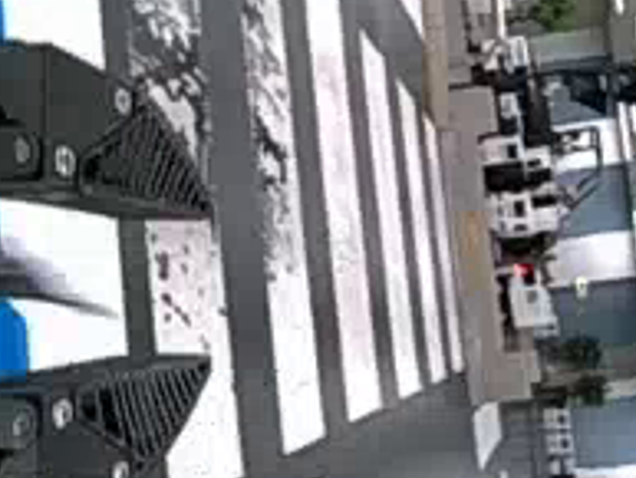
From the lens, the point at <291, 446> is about 8.4 feet away.
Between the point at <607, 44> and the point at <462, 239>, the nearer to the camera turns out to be the point at <462, 239>.
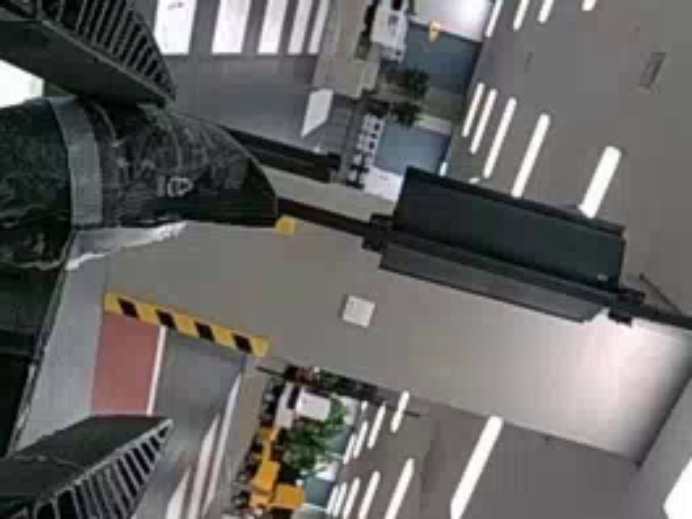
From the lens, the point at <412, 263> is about 5.8 feet away.
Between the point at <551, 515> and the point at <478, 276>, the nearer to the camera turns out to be the point at <478, 276>.
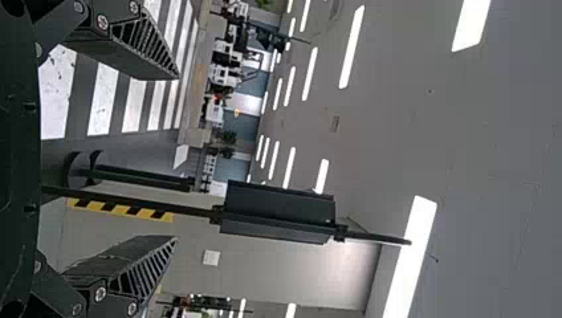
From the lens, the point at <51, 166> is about 6.2 feet away.
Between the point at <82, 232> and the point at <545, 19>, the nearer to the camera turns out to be the point at <545, 19>.
